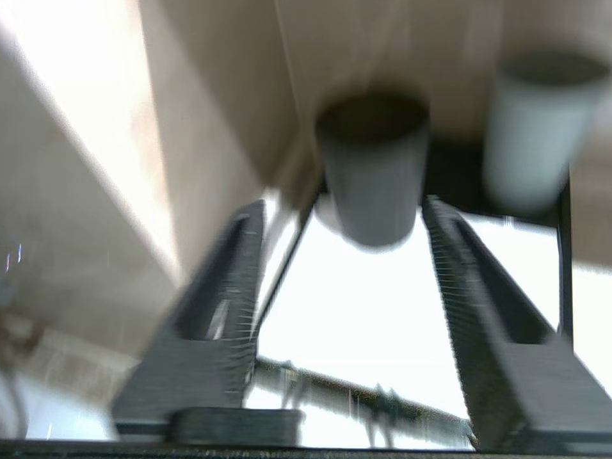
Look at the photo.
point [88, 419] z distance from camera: 59.7 centimeters.
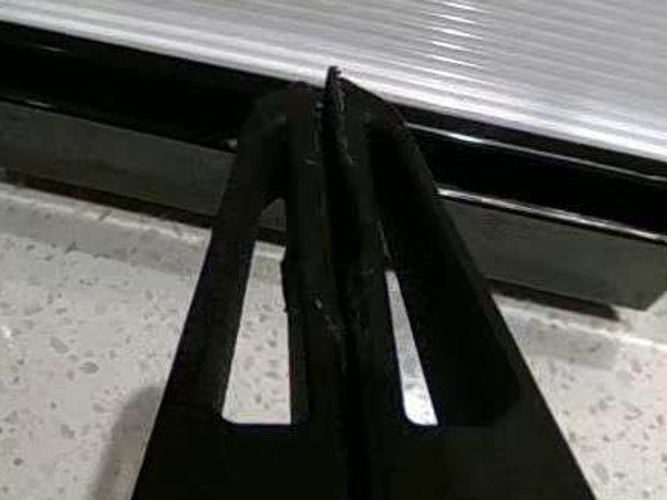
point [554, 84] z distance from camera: 27.6 centimeters.
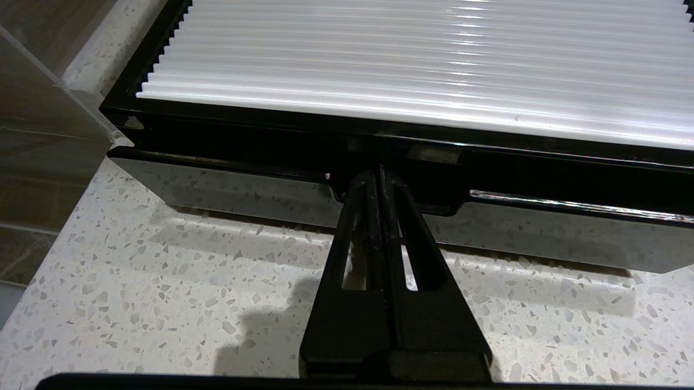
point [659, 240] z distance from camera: 11.3 centimeters.
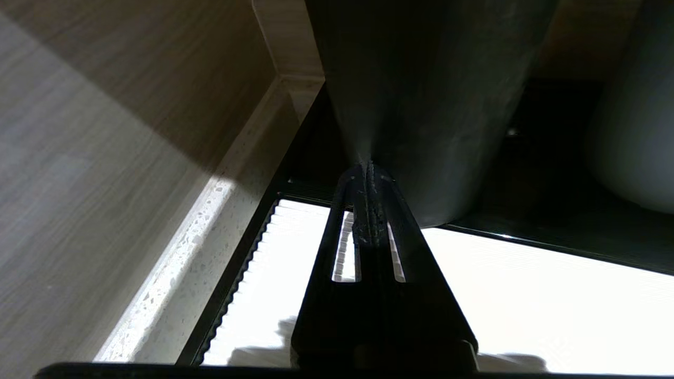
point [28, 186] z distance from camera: 12.4 centimeters.
